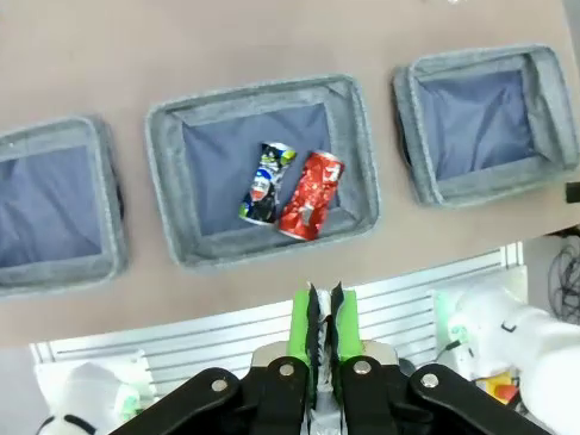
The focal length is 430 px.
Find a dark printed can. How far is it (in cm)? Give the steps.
Location: (260, 203)
Edge pixels: (255, 223), (279, 143)
Size in the image = sqrt((279 - 255)^2 + (223 - 143)^2) = 84 px
Real size ≈ 11.1 cm
Distance from the camera = focal length * real size / size in the image = 430 * 11.1 / 84 = 56.8 cm
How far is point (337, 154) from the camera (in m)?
0.62
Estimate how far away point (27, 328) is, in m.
0.58
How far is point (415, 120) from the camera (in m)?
0.58
